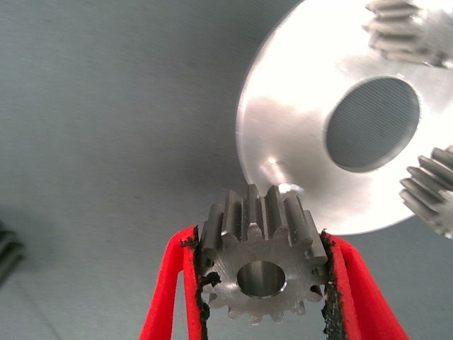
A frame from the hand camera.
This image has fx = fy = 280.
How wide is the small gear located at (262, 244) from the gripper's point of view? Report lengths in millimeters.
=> 37 millimeters
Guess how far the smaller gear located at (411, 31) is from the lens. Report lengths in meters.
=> 0.104 meters
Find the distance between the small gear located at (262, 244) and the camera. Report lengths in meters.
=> 0.078 meters
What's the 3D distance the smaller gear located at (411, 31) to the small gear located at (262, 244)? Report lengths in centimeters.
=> 9.9 centimeters
